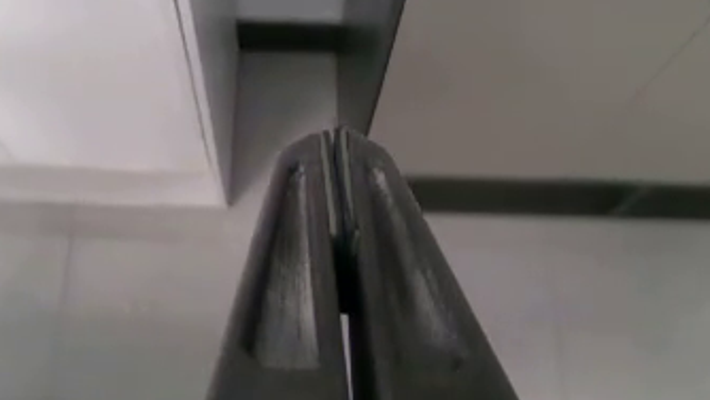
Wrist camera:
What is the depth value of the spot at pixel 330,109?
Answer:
40.9 inches
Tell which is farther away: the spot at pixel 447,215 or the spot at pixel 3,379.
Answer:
The spot at pixel 447,215
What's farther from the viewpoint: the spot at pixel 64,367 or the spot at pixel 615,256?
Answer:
The spot at pixel 615,256
